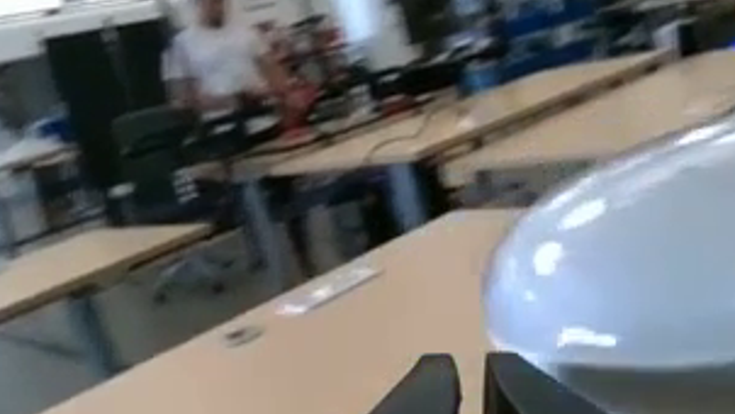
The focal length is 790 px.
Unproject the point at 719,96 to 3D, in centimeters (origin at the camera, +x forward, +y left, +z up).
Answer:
(229.2, -103.9, 32.6)

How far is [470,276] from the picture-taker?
4.048ft

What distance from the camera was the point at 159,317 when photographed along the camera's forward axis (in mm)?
4237

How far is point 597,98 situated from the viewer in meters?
2.930

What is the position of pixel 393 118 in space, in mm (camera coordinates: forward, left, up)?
(3552, -119, 392)

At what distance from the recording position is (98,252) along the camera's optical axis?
2436mm

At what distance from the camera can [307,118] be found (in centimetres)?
382.9

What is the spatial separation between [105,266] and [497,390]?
219.2 cm

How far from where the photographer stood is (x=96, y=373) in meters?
2.438

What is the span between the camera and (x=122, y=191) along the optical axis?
13.359ft

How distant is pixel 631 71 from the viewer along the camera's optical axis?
318.9cm

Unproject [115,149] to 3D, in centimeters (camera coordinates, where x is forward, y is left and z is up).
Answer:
(414.2, 128.9, 28.8)

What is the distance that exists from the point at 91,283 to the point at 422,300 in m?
1.264

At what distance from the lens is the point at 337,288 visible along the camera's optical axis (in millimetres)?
1370

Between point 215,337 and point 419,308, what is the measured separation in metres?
0.347

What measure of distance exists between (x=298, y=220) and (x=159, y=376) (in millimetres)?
2586
